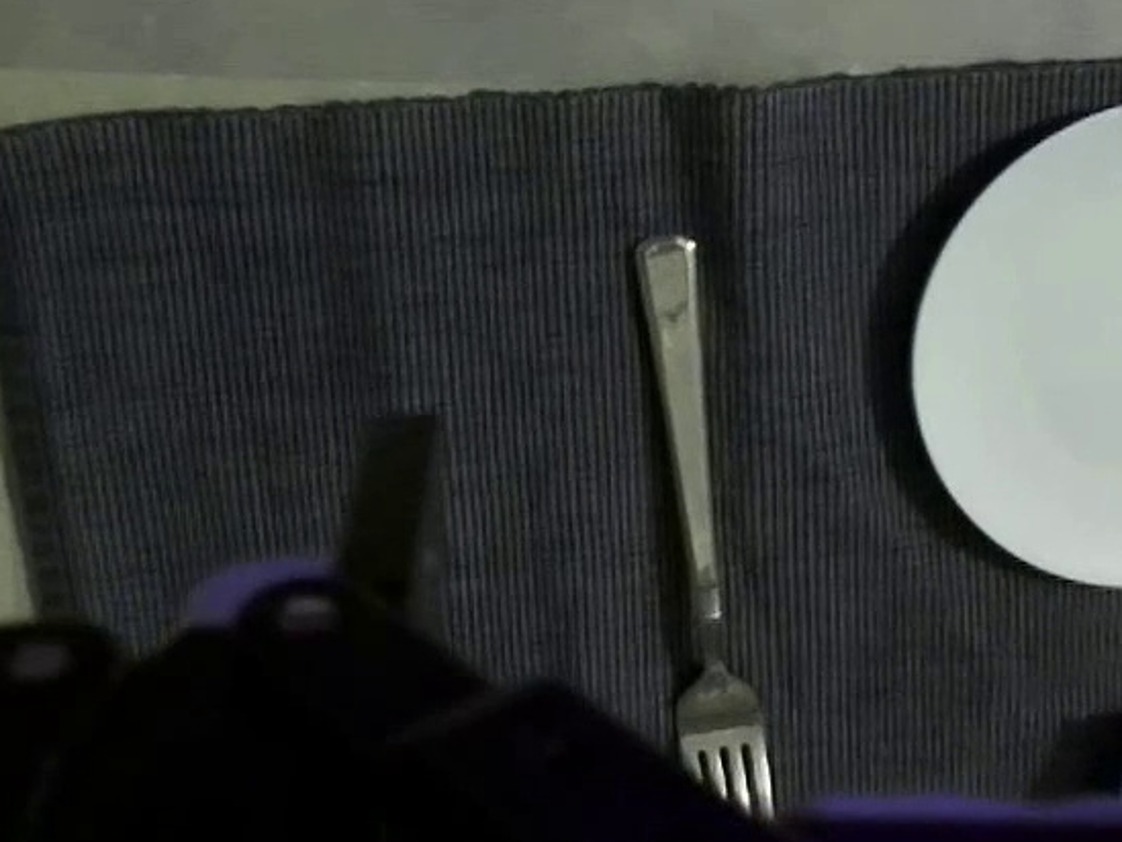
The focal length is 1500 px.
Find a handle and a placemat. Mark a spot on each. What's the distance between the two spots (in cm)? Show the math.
Handle: pixel (669, 276), depth ≈ 40.9 cm
Placemat: pixel (278, 276), depth ≈ 40.8 cm
Difference across the image ≈ 10.6 cm
Depth difference = 40.9 - 40.8 = 0.1 cm
Total distance = √(difference across the image² + depth difference²) = √(10.6² + 0.1²) = 10.6 cm
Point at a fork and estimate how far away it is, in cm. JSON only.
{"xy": [714, 712], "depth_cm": 43.2}
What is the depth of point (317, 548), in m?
0.427
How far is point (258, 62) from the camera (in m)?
0.397
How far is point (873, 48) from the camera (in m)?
0.406
